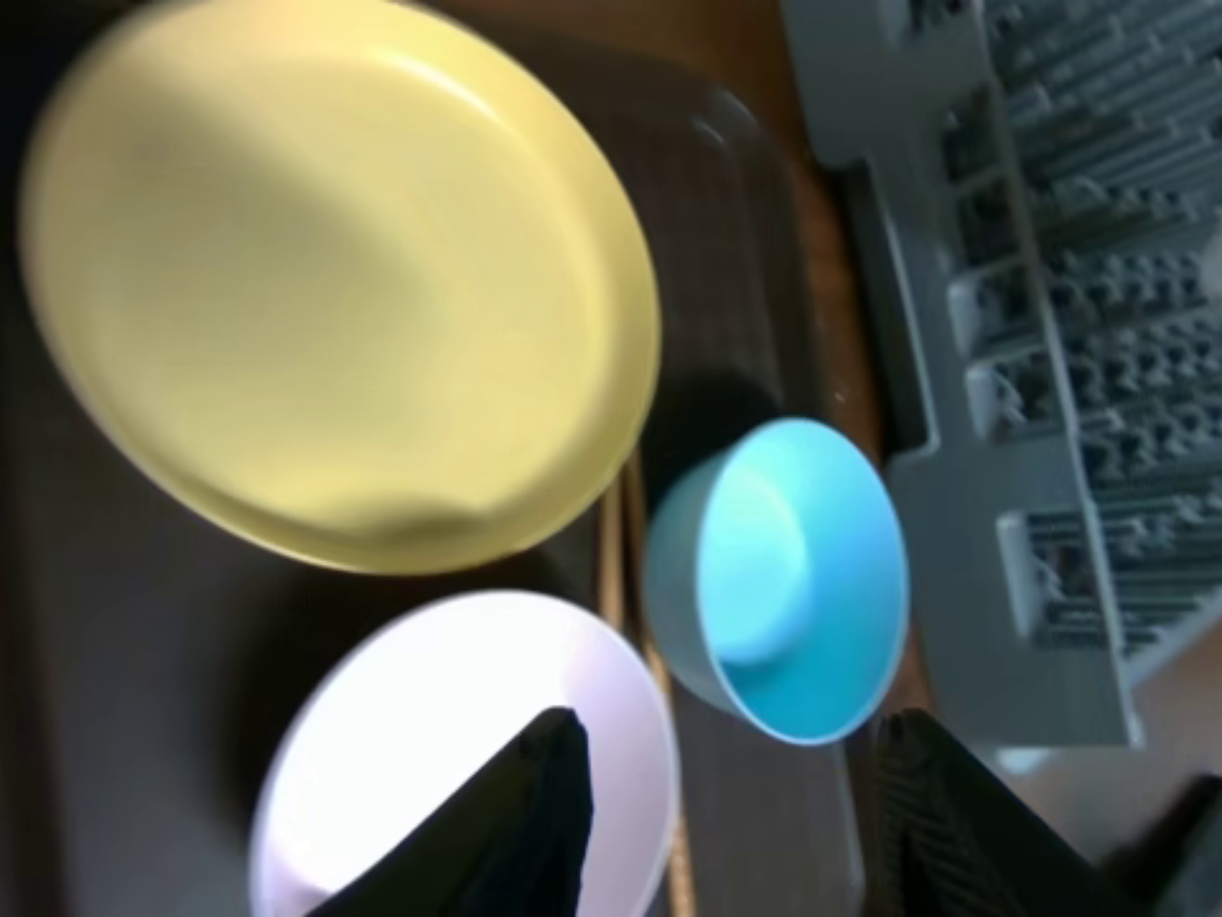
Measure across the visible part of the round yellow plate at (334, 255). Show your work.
Real size ~ 18.6 cm
Opposite edges: (29, 286), (653, 286)
Size in the image = 653 - 29 = 624 px
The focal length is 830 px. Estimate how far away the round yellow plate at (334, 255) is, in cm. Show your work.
Distance = focal length * real size / size in the image = 830 * 18.6 / 624 = 24.7 cm
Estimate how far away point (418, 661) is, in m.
0.262
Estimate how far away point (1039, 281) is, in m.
0.354
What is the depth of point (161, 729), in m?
0.221
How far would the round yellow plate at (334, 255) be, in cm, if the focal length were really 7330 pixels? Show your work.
Distance = focal length * real size / size in the image = 7330 * 18.6 / 624 = 218.5 cm
